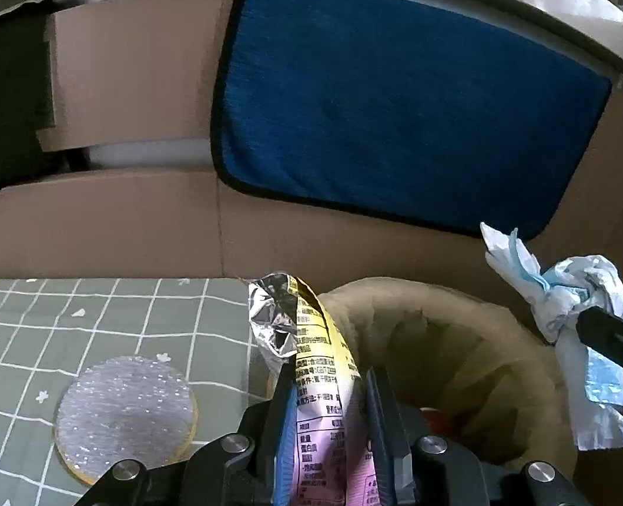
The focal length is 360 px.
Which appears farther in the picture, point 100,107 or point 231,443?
point 100,107

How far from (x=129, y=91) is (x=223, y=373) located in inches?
9.28

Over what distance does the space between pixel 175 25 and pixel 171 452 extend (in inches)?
11.74

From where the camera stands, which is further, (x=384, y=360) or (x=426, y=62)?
(x=384, y=360)

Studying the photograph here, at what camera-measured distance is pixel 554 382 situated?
23.1 cm

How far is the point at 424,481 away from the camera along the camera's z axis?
6.4 centimetres

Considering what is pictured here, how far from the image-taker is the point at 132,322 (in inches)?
11.33

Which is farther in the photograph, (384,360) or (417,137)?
(384,360)

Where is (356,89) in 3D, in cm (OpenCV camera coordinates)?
(3.4, -12.8, 26.1)

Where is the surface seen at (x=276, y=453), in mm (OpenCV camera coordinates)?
(-8, 44, 71)

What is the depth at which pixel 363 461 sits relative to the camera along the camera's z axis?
9.6 cm

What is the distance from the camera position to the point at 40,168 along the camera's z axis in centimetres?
26.3

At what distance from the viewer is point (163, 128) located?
0.269 m

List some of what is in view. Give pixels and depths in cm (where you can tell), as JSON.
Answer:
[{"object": "round clear lid", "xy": [128, 414]}, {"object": "yellow-and-pink snack wrapper", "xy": [319, 411], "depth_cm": 9.8}, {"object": "bin", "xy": [500, 352], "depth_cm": 27.7}, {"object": "checked cloth", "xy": [7, 469]}]

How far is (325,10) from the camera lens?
0.225 m

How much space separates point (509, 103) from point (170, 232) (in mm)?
334

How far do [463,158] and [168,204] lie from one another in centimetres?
26.8

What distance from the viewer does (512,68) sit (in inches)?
10.01
